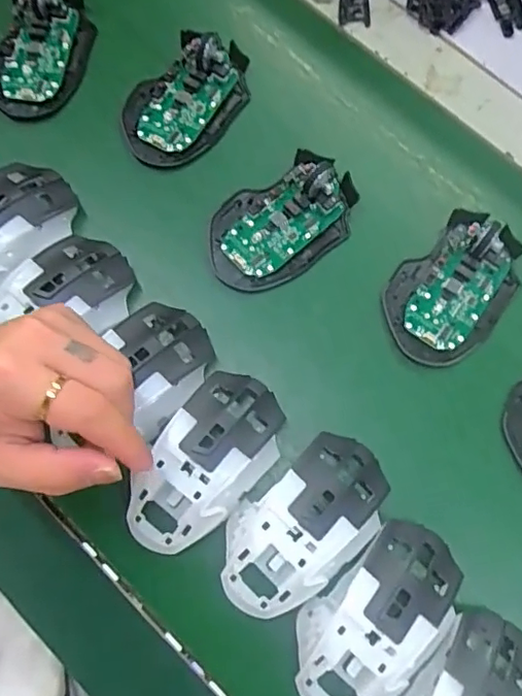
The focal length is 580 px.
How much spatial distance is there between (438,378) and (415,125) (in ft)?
0.65

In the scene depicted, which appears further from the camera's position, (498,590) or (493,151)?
(493,151)

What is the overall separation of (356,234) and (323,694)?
0.29 metres

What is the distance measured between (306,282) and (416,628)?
0.738ft

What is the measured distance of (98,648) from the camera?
1.158 ft

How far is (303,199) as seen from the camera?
410mm

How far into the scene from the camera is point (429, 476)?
37.0 centimetres

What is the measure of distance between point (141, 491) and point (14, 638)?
12.5 cm

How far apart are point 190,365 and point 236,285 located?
0.07m

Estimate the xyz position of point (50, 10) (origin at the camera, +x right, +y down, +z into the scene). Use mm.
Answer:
(-161, -259, 441)

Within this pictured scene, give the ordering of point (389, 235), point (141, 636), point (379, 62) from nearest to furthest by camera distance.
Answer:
point (141, 636)
point (389, 235)
point (379, 62)

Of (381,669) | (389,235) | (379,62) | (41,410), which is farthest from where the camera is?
(379,62)

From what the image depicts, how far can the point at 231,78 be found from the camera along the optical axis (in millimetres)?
438

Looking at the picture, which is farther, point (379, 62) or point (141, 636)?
point (379, 62)

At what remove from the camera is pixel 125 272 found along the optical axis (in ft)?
1.29

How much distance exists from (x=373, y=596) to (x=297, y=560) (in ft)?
0.15

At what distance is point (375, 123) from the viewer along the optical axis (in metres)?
0.43

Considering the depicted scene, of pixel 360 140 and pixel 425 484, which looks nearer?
pixel 425 484

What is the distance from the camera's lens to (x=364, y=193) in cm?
42.2

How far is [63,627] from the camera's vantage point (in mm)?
356

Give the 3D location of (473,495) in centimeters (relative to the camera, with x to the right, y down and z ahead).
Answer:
(13.6, 9.4, 37.3)

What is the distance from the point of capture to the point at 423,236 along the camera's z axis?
41.5 cm

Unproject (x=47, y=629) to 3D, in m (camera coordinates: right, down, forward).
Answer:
(-0.127, 0.167, 0.355)
